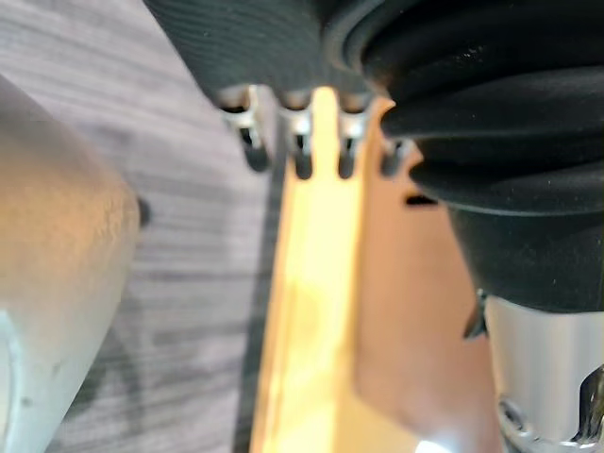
farther object (pixel (125, 26) | pixel (37, 77)):
Pixel (125, 26).
foreground pick, pixel (232, 389) vs pixel (270, 67):
Pixel (270, 67).
which farther pixel (157, 367) or pixel (266, 49):
Pixel (157, 367).
